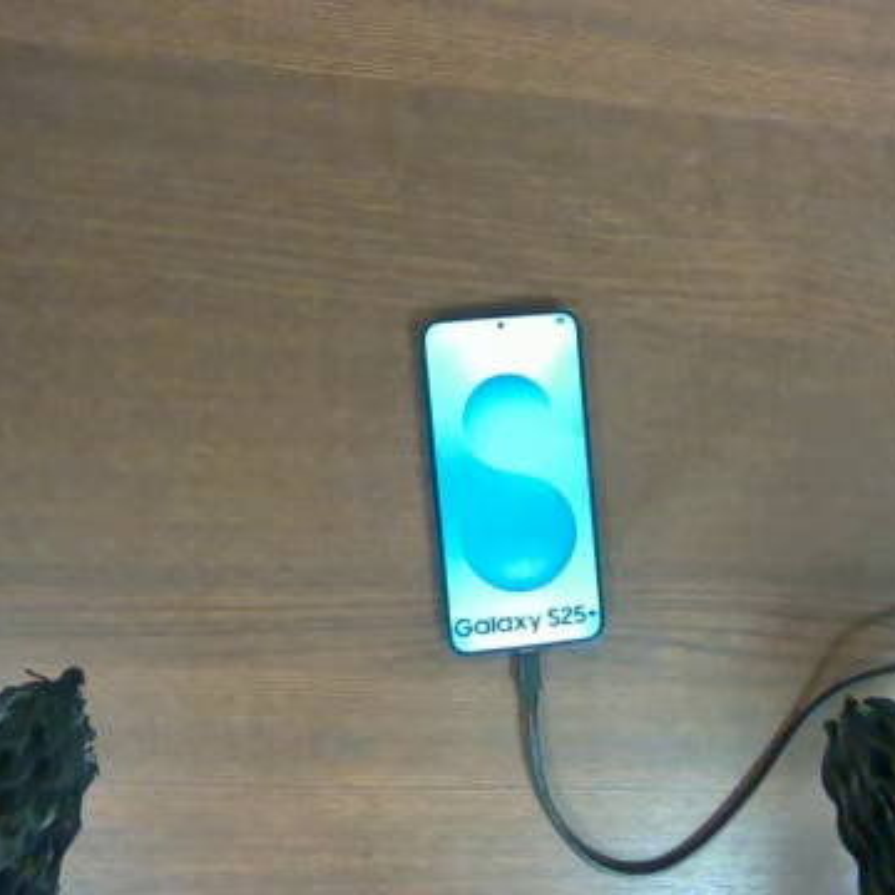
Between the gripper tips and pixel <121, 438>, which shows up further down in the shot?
The gripper tips

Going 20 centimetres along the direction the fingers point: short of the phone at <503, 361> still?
Yes

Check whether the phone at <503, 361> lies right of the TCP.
Yes

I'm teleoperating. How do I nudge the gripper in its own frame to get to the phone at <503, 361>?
Right by 1.4 centimetres / down by 5.9 centimetres / forward by 28.9 centimetres

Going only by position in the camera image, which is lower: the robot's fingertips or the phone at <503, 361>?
The robot's fingertips

